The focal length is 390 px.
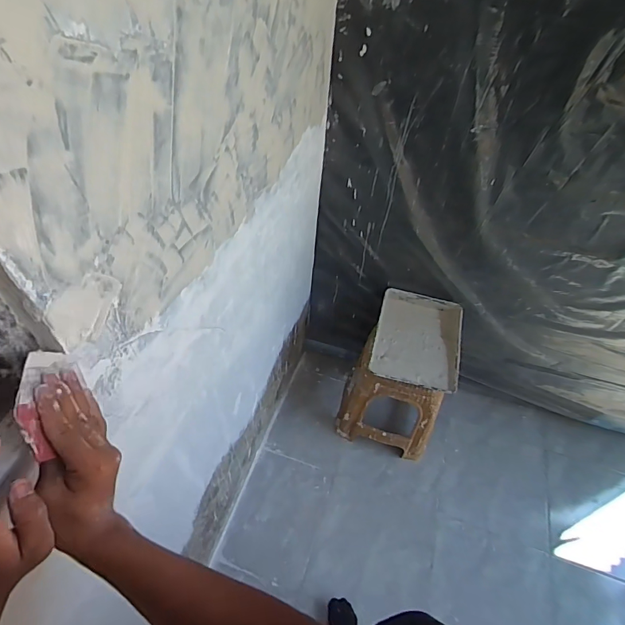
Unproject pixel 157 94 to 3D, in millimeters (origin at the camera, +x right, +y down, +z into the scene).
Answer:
(-165, -232, 417)

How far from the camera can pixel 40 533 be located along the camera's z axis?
321 mm

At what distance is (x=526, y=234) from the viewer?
1.084 meters

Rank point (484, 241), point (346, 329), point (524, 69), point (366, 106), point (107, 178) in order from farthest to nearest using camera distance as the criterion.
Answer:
point (346, 329) > point (484, 241) > point (366, 106) > point (524, 69) > point (107, 178)

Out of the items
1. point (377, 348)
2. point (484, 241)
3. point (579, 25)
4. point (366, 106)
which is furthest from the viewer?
point (377, 348)

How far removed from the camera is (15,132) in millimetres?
288

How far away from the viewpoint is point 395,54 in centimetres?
87.0

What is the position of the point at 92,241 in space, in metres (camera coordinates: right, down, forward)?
(-0.219, -0.071, 0.389)

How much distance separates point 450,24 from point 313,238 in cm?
64.6

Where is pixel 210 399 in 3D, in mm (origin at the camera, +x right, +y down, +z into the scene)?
(-217, 185, 834)

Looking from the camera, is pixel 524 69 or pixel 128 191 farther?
pixel 524 69

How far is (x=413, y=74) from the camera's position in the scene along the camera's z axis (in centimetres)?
89.2

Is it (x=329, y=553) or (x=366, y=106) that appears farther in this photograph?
(x=329, y=553)

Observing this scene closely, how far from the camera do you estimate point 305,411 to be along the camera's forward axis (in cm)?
173.1

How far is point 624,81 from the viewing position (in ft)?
2.589

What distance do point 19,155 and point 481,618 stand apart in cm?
161.0

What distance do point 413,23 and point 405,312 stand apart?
80.5cm

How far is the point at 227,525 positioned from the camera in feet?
4.306

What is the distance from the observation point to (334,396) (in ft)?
5.544

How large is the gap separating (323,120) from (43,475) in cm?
94.0

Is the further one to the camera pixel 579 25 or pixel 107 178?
pixel 579 25

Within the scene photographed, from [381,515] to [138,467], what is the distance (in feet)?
3.336

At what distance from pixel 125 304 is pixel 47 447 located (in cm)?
17.9
